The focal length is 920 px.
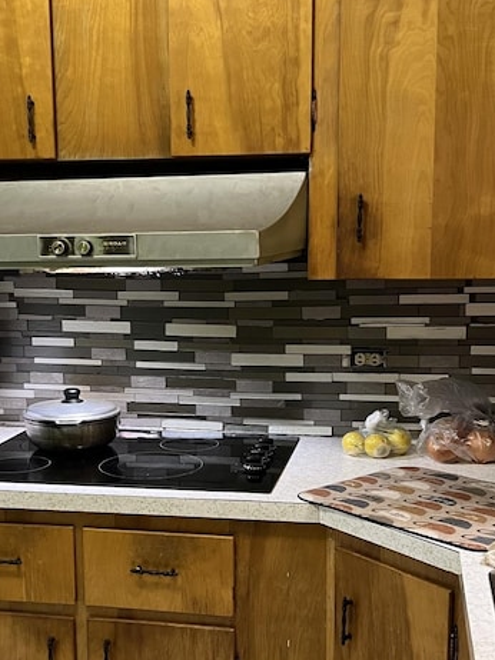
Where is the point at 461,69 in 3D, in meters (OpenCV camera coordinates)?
(0.47, -0.57, 2.05)

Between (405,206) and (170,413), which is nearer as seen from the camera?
(405,206)

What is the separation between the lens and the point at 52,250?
205cm

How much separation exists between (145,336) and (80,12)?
33.8 inches

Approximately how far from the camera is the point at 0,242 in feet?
6.85

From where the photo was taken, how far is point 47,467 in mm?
2231

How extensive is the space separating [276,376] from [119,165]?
0.70 metres

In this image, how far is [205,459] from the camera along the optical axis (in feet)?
7.55

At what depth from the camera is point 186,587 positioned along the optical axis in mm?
2016

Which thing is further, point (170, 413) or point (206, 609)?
point (170, 413)

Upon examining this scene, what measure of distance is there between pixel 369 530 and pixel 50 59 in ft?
4.38

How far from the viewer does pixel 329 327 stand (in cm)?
248

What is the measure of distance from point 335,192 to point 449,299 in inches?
19.0

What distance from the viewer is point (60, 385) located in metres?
2.64

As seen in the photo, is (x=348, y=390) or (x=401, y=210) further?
(x=348, y=390)

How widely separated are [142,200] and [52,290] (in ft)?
2.08

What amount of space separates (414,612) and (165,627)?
0.59 meters

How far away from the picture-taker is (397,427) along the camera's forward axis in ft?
7.67

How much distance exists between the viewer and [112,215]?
2.09 meters

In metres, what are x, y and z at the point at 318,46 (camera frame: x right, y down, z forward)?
(0.16, -0.63, 2.11)

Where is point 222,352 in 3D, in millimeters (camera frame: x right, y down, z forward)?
(-70, 63, 2544)
